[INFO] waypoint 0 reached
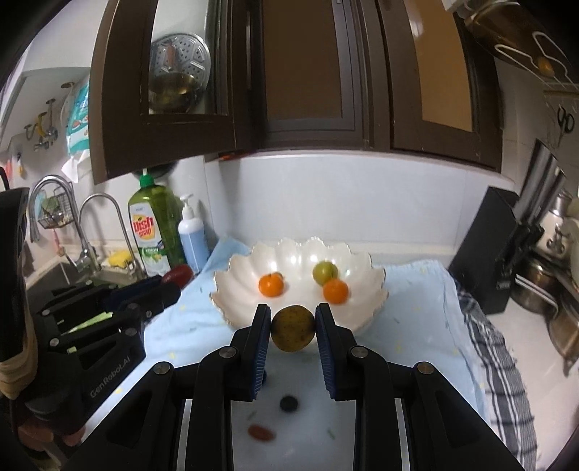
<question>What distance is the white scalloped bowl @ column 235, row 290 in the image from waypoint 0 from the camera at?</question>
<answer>I'd say 15.5 inches.</answer>
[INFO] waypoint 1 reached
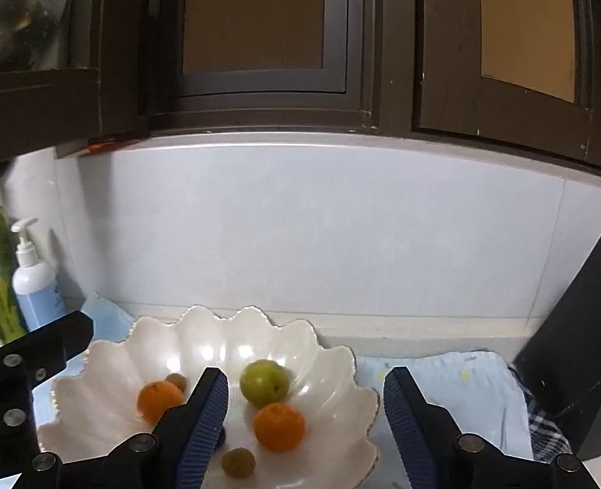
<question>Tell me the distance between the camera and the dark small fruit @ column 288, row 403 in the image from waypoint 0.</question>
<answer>Maybe 8.5 inches.</answer>
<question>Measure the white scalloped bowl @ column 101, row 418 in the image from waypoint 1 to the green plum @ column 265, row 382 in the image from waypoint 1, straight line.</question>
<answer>Just about 6.7 inches.</answer>
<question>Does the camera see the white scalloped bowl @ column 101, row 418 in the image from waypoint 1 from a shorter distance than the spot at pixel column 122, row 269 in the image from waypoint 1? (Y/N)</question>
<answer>Y</answer>
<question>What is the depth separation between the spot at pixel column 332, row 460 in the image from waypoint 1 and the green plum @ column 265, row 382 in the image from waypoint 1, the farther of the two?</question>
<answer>My estimate is 2.7 inches.</answer>
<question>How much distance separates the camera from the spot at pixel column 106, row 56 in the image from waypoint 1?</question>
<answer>The depth is 11.5 inches.</answer>
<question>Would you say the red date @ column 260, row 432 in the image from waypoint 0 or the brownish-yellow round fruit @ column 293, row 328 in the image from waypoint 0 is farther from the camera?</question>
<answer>The red date is more distant.</answer>
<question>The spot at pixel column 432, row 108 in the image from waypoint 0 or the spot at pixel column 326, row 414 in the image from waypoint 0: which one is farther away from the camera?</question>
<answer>The spot at pixel column 432, row 108 in the image from waypoint 0 is the more distant one.</answer>
